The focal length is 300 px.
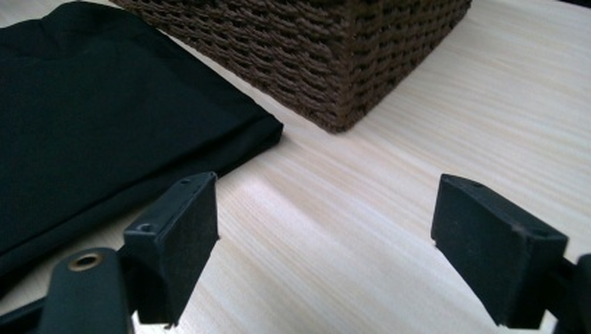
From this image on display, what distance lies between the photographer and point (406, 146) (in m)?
0.220

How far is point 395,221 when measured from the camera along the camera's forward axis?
18.4 centimetres

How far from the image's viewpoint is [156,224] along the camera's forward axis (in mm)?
67

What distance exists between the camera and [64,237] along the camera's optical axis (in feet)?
0.521

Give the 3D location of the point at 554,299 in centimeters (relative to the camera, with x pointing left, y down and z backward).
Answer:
(-5.5, 2.8, -6.4)

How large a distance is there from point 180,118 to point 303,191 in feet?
0.318

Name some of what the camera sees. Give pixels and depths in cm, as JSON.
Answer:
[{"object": "black cloth", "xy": [105, 118], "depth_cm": 20.3}]

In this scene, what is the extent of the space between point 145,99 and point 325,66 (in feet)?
0.425

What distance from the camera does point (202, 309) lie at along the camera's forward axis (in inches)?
6.13

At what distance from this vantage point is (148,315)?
68 millimetres

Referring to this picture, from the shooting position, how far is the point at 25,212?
6.39 inches

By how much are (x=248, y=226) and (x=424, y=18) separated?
21.1cm

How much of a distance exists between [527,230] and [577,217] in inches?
6.68

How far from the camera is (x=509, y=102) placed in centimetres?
24.7

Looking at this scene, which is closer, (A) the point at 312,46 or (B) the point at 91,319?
(B) the point at 91,319

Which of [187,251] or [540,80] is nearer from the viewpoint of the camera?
[187,251]

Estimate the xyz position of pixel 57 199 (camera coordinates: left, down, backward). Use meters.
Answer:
(0.131, 0.018, -0.167)

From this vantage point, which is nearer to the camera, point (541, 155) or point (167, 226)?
point (167, 226)
